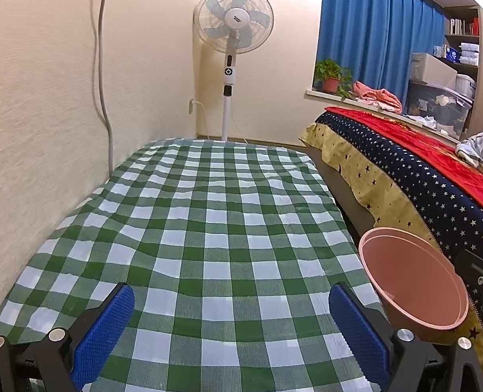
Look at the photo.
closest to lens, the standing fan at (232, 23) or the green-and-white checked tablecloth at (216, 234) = green-and-white checked tablecloth
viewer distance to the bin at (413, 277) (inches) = 16
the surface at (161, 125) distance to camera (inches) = 33
